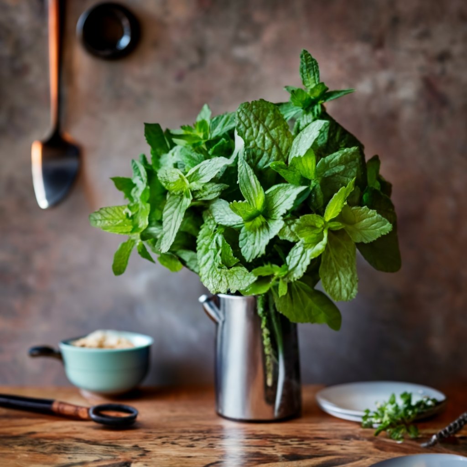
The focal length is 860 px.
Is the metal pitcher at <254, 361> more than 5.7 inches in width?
no

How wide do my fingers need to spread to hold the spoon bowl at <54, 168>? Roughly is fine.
2 inches

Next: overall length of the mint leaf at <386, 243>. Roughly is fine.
3 inches

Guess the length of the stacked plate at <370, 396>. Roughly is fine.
6 inches

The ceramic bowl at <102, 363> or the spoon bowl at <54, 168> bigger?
the ceramic bowl

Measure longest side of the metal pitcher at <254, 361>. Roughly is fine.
6 inches

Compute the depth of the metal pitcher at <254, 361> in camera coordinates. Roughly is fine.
36 inches

